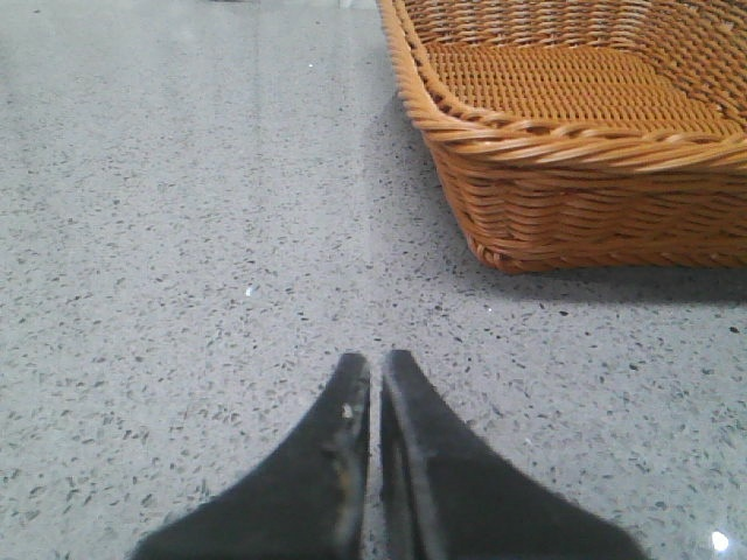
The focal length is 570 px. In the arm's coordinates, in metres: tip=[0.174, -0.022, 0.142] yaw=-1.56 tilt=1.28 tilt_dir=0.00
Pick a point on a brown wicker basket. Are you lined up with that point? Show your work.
Brown wicker basket: pixel (644, 169)
Where the gripper would land if lowered vertically: (358, 516)
Offset right in the image ≈ 0.074 m
Offset up in the image ≈ 0.072 m
Image right, in the arm's axes = (cos(yaw), sin(yaw)) = (cos(-1.56), sin(-1.56)) = (0.011, -1.000)
Image up, in the arm's axes = (-sin(yaw), cos(yaw)) = (1.000, 0.011)
Move = offset right · image right + offset up · image up = 0.074 · (0.011, -1.000) + 0.072 · (1.000, 0.011) = (0.073, -0.073) m
Goal = tip + move = (0.174, -0.022) + (0.073, -0.073) = (0.247, -0.095) m
Distance to move = √(0.073² + (-0.073)²) = 0.103 m
Lined up (within 0.02 m)? 0.103 ≥ 0.02, so no
